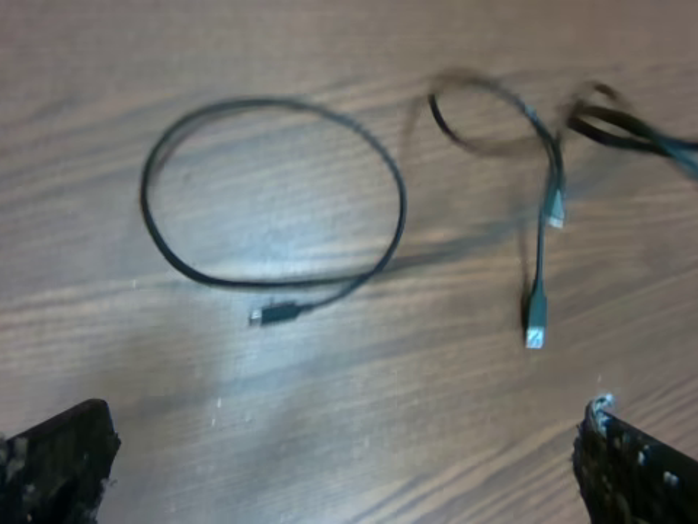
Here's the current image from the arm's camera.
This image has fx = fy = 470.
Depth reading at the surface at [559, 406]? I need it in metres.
0.354 m

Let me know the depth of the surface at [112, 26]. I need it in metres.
0.307 m

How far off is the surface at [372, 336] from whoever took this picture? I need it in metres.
0.322 m

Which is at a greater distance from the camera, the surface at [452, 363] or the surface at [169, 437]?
The surface at [452, 363]

